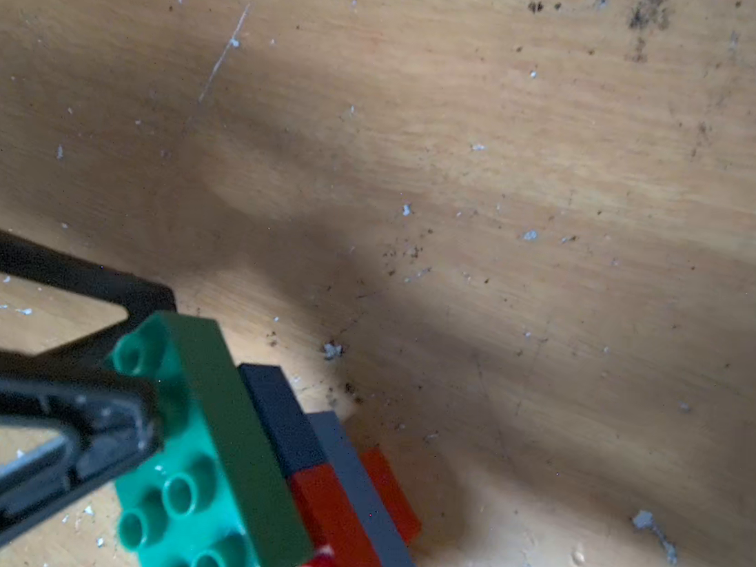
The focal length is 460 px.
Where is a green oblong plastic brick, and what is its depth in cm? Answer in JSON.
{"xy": [211, 527], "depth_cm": 10.3}
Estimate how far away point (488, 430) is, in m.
0.157
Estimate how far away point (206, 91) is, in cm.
21.0
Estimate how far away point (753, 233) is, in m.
0.135
